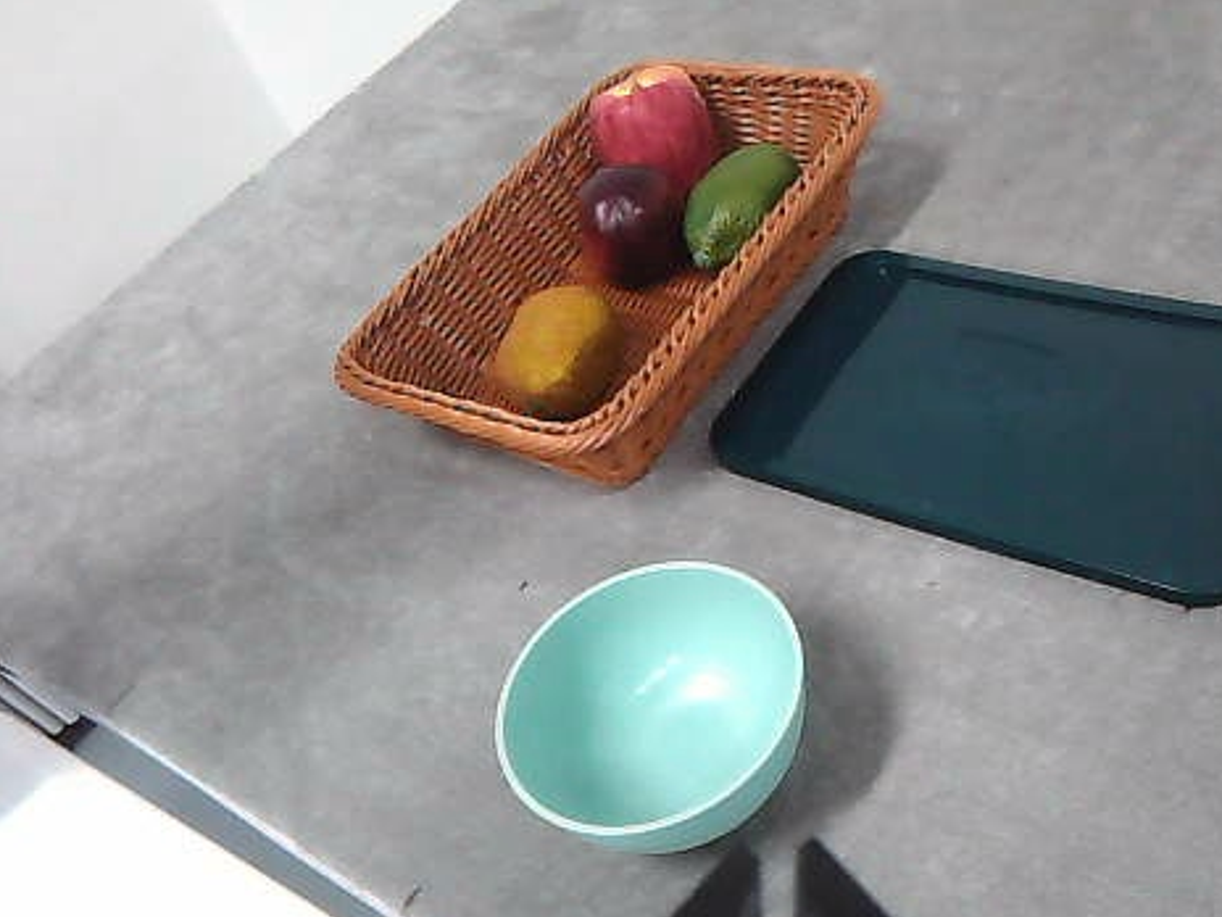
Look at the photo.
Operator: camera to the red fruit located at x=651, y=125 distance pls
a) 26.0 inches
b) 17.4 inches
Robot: a)
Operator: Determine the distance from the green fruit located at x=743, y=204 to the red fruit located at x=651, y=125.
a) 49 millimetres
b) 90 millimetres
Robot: b)
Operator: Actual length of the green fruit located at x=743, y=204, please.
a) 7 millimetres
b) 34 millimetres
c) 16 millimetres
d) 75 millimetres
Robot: d)
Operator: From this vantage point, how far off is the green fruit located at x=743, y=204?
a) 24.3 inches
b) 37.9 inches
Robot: a)
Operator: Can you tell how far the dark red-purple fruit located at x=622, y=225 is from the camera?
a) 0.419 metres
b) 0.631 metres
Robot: b)
